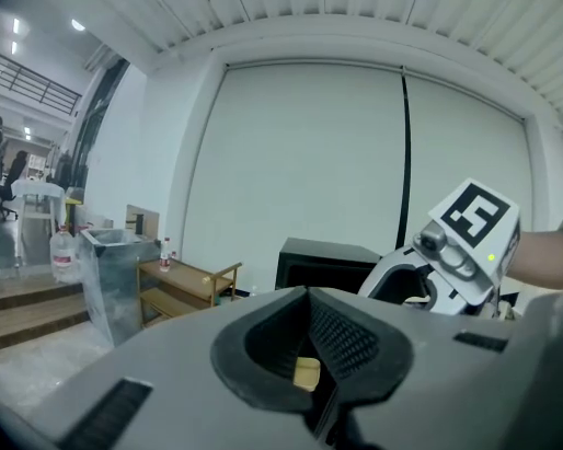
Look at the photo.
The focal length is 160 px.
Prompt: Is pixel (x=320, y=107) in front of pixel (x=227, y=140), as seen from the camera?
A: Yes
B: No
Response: A

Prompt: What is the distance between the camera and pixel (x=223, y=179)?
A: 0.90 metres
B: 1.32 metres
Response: B

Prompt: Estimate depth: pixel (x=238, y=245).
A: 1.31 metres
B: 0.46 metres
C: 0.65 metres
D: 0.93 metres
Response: A

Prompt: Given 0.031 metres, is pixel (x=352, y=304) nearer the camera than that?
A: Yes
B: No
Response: B

